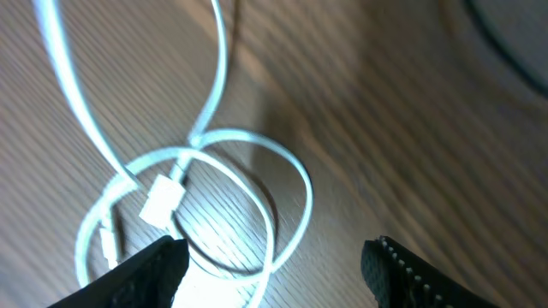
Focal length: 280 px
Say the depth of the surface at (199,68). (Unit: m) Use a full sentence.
Relative to the camera, the surface at (199,68) sits at a depth of 0.157 meters.
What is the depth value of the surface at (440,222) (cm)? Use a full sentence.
The camera sees the surface at (440,222) at a depth of 15.9 centimeters.
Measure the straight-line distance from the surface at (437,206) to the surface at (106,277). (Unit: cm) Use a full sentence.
A straight line from the surface at (437,206) to the surface at (106,277) would be 16.2 centimeters long.
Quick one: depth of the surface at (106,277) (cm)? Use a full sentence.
The z-distance from the camera to the surface at (106,277) is 6.5 centimeters.
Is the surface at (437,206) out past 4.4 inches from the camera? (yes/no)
yes
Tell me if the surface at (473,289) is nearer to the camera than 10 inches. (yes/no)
yes
